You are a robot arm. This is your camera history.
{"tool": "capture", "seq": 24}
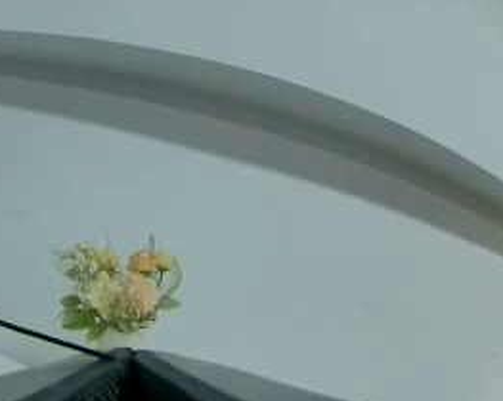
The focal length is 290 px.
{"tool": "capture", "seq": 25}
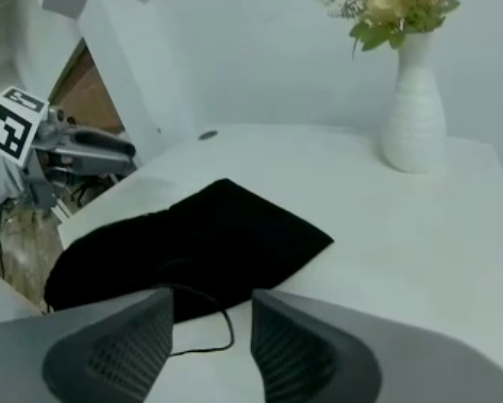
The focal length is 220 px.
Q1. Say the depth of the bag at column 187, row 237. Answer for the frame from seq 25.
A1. roughly 319 millimeters

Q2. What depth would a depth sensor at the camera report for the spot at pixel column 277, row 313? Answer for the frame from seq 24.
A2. roughly 727 millimeters

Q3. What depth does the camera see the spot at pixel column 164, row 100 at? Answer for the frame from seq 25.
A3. roughly 910 millimeters

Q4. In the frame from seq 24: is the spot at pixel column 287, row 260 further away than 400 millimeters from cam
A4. yes

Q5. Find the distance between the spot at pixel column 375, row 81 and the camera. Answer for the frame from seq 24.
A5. roughly 696 millimeters

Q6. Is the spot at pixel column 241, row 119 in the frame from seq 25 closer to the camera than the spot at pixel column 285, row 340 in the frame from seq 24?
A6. no

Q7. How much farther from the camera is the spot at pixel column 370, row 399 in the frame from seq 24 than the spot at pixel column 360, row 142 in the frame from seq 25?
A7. 361 millimeters

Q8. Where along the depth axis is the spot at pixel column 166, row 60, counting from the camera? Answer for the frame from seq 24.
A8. roughly 593 millimeters

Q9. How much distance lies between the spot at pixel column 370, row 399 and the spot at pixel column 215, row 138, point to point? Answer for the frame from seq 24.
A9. roughly 863 millimeters

